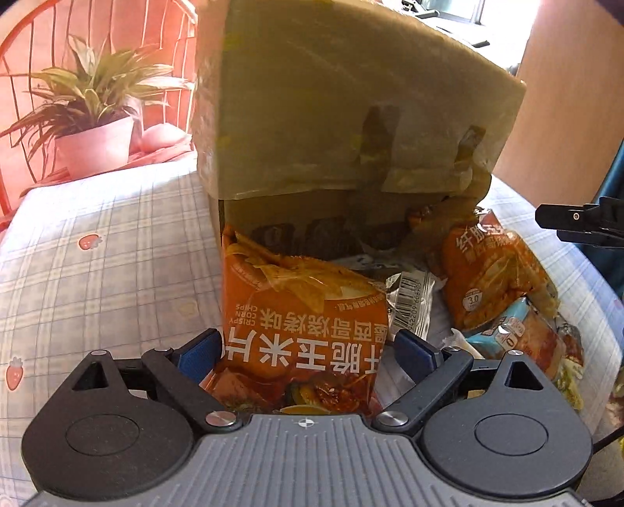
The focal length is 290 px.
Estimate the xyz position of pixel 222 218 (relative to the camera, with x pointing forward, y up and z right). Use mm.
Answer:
(192, 31, -58)

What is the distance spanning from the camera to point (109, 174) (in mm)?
334

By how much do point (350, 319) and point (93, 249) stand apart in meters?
0.259

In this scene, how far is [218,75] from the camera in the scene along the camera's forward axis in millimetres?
123

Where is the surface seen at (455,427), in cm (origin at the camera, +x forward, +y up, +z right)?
(5.2, -3.7, 3.4)

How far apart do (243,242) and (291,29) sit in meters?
0.119

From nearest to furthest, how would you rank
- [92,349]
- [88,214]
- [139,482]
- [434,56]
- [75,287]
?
1. [139,482]
2. [434,56]
3. [92,349]
4. [75,287]
5. [88,214]

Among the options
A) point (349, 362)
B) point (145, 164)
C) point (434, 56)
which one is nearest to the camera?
point (349, 362)

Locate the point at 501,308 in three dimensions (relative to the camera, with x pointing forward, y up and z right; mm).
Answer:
(217, -41, 176)

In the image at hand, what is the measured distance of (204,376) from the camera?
0.363 ft

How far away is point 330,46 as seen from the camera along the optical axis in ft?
0.418

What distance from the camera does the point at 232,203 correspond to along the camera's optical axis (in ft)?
0.604

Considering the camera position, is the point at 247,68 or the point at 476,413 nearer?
the point at 476,413

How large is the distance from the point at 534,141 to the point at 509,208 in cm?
23.3

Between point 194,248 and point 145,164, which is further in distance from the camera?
point 145,164

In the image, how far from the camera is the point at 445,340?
216 mm

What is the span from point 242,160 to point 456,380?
157 mm

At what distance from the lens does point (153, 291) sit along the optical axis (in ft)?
0.702

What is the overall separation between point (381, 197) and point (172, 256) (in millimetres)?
189

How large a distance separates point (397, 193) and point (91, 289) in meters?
0.278

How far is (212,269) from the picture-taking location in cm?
24.0

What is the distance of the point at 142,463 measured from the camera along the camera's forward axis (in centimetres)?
4.0

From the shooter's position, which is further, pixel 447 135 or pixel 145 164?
pixel 145 164
